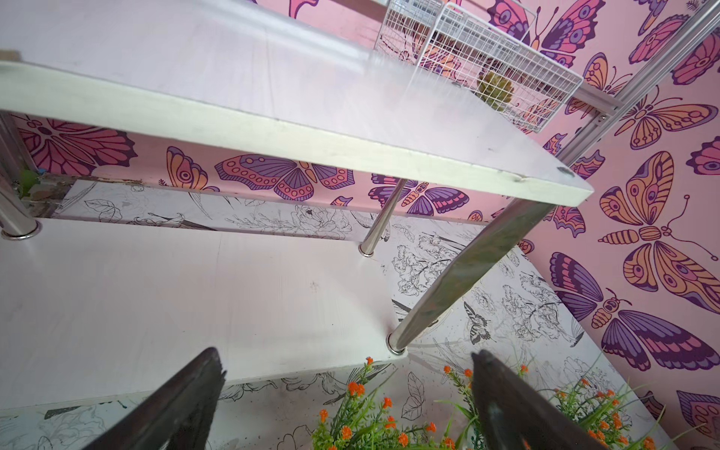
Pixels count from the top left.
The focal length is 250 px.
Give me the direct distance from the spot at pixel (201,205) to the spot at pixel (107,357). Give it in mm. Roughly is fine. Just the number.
297

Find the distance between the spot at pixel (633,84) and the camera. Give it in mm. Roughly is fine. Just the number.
623

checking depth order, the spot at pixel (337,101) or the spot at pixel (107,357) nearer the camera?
spot at pixel (337,101)

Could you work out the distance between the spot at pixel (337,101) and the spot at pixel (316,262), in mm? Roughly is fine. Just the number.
316

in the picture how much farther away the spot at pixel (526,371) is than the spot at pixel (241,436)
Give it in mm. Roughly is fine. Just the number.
215

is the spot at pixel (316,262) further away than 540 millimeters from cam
no

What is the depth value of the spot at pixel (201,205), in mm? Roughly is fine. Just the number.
483

